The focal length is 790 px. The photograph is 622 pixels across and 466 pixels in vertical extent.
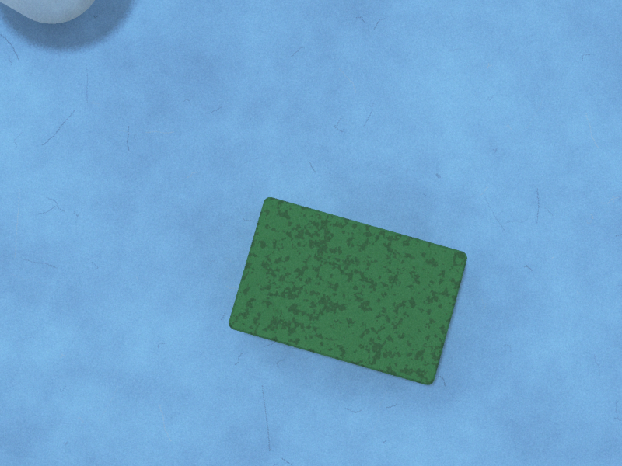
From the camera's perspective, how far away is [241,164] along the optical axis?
423mm

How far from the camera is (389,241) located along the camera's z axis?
38.6 cm

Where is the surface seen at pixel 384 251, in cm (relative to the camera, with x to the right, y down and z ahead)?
(3.6, 0.9, 38.6)

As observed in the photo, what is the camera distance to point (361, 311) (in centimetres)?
38.4

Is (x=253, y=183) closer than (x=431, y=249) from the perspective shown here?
No

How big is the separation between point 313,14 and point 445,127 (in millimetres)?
94

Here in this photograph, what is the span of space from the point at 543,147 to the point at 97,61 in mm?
243

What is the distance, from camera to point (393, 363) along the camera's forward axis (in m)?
0.382

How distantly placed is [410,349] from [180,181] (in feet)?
0.490

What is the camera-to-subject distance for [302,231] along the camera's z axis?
386 millimetres

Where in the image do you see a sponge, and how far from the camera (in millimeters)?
(348, 290), 384 millimeters

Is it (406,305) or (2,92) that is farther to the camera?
(2,92)

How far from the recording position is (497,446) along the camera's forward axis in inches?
16.23

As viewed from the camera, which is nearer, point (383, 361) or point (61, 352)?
point (383, 361)

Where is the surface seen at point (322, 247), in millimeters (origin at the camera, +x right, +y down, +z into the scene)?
(5, 7, 386)

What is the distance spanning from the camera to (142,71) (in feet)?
1.398

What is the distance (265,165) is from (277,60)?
0.186 ft

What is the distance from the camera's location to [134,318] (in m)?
0.417
